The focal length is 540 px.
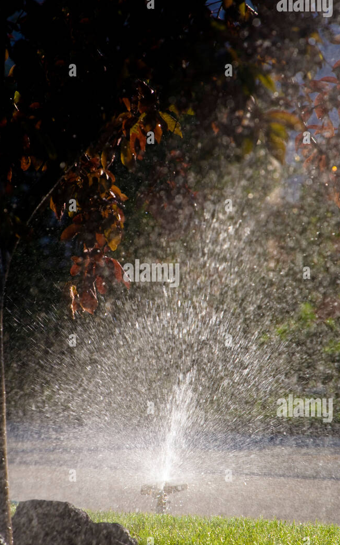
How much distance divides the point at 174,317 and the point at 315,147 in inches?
294

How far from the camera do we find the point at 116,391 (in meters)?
13.0

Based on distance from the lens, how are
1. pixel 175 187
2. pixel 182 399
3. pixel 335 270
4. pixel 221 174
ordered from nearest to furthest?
pixel 175 187 < pixel 221 174 < pixel 335 270 < pixel 182 399

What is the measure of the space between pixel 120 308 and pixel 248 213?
302 cm

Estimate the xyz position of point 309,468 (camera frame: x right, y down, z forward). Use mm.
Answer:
(2325, 3275, 8872)

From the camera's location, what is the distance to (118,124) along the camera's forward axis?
3641mm

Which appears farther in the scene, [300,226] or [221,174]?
[300,226]

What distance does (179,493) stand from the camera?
7625mm

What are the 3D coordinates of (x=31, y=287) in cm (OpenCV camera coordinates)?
(-249, 26, 959)

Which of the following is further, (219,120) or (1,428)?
(1,428)

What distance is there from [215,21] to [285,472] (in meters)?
7.64

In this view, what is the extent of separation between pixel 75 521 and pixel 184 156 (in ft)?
12.7

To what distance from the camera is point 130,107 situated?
12.9 ft

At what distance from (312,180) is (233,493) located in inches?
178

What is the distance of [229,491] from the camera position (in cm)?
771

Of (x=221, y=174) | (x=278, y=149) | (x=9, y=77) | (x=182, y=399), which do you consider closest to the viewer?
(x=278, y=149)

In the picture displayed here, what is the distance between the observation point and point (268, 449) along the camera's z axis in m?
10.7

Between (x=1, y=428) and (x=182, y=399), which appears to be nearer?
(x=1, y=428)

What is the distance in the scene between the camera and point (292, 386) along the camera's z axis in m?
11.2

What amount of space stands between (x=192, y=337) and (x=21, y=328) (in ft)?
12.9

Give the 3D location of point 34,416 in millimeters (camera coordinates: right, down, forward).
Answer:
(-3391, 3618, 13163)

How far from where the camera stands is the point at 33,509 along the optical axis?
479 centimetres

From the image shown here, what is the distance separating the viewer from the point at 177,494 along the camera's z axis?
755cm
